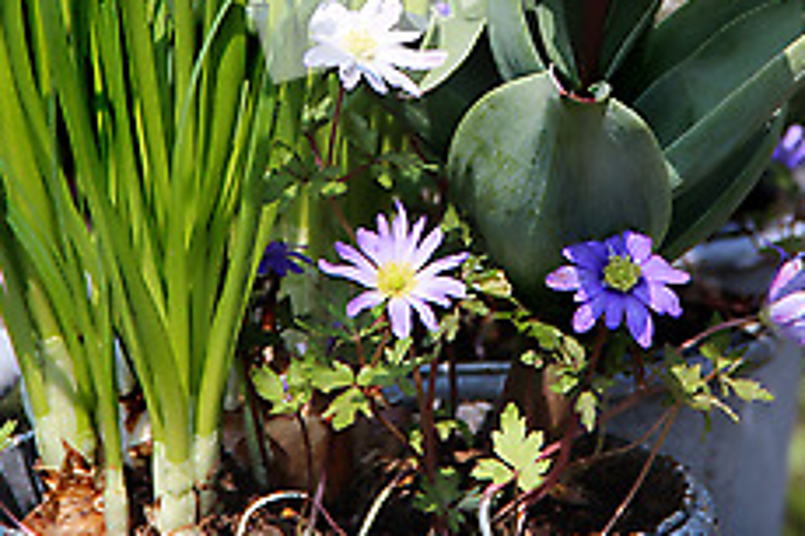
1. gripper aperture needed for the purple anemone flower at x=400, y=271? (Unit: centimetres) Just the number.
3.8
